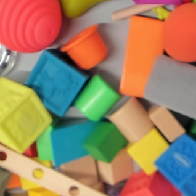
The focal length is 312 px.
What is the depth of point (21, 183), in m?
0.421
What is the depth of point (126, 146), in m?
0.422
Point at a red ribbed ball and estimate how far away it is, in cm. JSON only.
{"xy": [22, 18], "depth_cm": 31.0}
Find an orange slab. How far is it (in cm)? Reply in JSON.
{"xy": [139, 55], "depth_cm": 37.2}
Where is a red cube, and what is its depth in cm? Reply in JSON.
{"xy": [150, 195], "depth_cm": 37.5}
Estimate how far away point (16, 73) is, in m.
0.399
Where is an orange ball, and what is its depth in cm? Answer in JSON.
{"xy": [190, 32], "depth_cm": 31.9}
